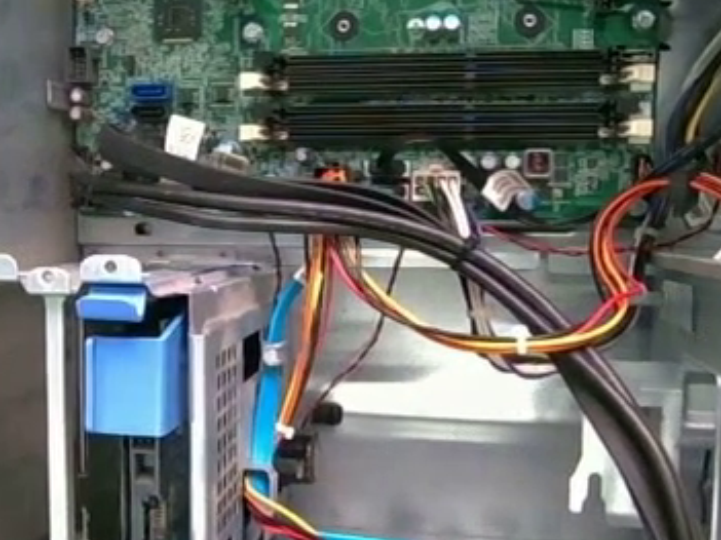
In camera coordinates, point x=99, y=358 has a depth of 21.2 cm.
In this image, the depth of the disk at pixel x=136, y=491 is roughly 21.8 cm.
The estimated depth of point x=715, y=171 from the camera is 32.8 cm.
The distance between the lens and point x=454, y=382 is 36.3 cm.
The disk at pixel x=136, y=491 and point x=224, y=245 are 16.2 cm apart.
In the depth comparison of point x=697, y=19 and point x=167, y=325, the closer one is point x=167, y=325.
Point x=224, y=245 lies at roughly 36.3 cm from the camera.
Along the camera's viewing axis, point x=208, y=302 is 23.6 cm out.
